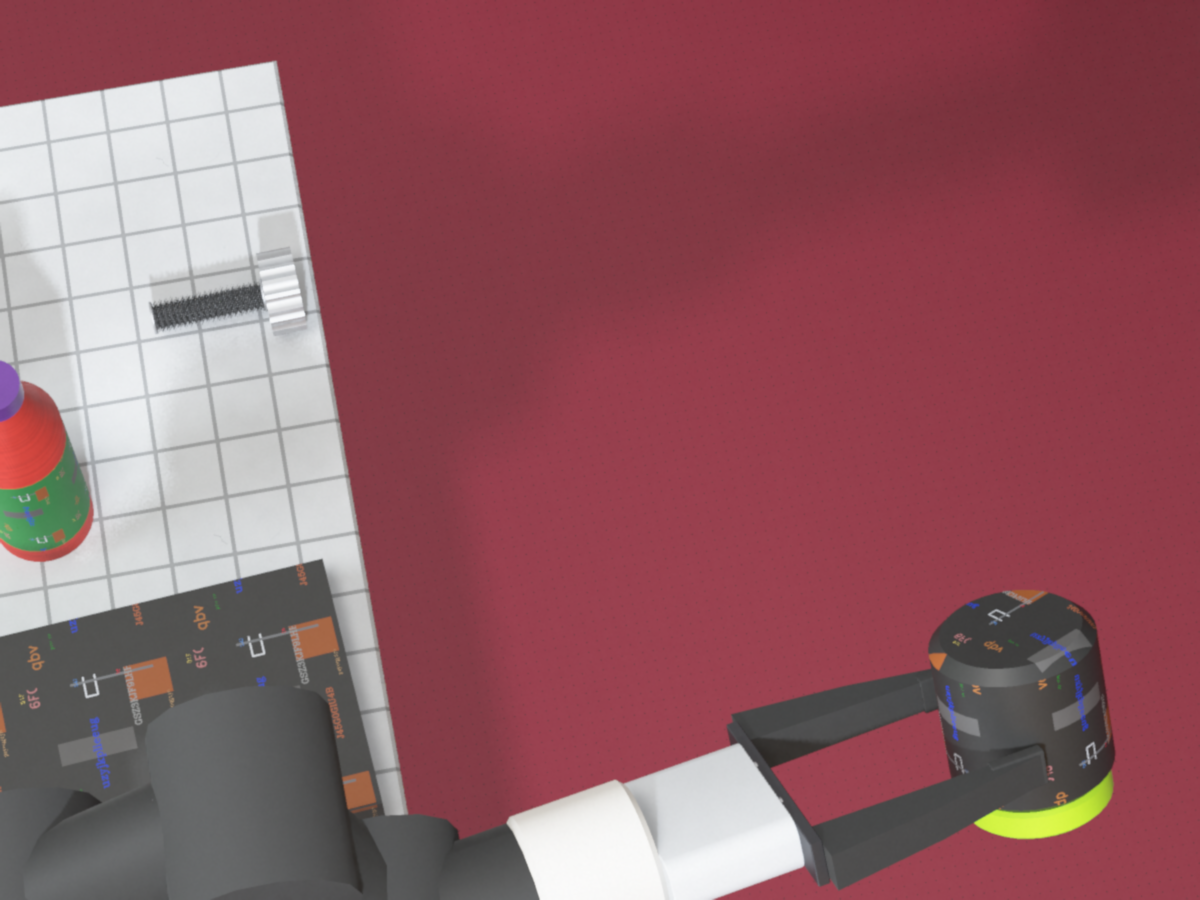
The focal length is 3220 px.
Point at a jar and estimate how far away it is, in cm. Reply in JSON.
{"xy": [1025, 700], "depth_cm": 147.7}
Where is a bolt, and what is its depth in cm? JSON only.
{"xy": [264, 295], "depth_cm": 181.7}
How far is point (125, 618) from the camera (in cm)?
174.6
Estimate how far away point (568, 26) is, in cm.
280.3
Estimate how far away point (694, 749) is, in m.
2.524
